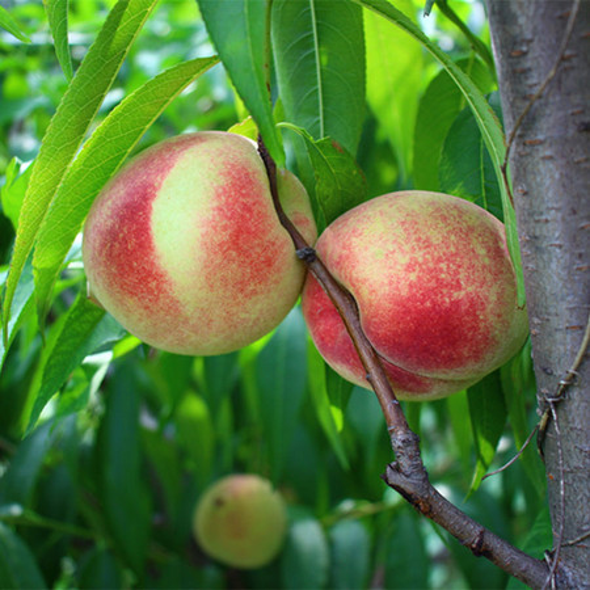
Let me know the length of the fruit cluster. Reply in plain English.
It comes to about 13.6 centimeters.
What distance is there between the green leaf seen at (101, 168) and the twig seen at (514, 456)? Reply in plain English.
Somewhere around 15.5 centimeters.
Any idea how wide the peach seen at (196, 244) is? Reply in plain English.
7.1 centimeters or so.
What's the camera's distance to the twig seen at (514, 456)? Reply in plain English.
That's 31.1 centimeters.
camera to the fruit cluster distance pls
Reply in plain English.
The fruit cluster sits about 33.6 centimeters away.
